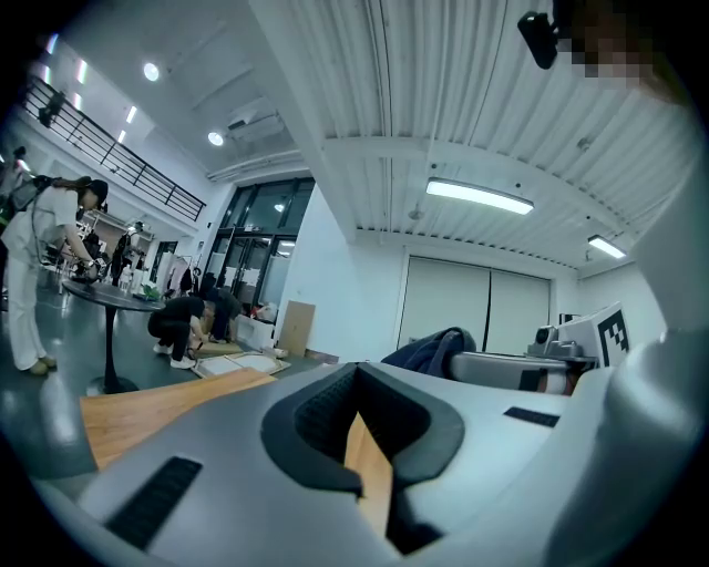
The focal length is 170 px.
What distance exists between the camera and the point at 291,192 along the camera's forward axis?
447.2 centimetres

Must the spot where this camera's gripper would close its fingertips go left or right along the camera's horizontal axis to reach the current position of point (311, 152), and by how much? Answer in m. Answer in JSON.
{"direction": "left", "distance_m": 0.440}

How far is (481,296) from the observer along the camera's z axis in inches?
116.07

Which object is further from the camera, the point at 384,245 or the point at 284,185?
the point at 284,185

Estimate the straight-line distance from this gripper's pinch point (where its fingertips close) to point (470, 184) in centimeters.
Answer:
189.5

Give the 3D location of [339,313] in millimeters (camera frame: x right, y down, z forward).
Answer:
(-306, 572, 3115)

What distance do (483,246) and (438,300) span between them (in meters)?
1.489

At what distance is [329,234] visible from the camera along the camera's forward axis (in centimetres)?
352.5

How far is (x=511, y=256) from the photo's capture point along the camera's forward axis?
2777 millimetres

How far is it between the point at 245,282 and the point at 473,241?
5.417 metres

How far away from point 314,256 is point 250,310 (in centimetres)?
179.7

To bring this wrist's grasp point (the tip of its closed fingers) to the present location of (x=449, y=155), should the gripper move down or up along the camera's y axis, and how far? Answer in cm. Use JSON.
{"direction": "up", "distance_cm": 124.6}

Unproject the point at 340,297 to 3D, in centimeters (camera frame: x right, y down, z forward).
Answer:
(-29.0, 26.3, 318.6)

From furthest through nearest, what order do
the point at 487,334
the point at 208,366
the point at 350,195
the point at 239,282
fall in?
1. the point at 239,282
2. the point at 487,334
3. the point at 350,195
4. the point at 208,366

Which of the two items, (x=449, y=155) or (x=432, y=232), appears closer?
(x=449, y=155)

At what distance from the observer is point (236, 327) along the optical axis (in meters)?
2.819

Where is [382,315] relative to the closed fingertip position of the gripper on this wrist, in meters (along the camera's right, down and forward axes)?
(0.487, 0.525, 2.911)

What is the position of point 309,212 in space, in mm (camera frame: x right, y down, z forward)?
(-1107, -1724, 3767)

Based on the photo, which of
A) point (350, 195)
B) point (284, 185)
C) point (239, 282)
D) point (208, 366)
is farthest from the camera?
point (284, 185)

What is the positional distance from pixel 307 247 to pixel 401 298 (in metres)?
2.241

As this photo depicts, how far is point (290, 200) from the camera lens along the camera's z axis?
14.405 ft

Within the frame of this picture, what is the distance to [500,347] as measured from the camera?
265.0cm

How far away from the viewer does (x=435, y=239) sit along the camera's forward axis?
3049 mm

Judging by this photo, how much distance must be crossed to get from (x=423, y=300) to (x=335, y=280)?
5.797 feet

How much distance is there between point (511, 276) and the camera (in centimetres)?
291.6

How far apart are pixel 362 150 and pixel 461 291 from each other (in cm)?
300.9

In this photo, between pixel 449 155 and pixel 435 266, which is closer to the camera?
pixel 449 155
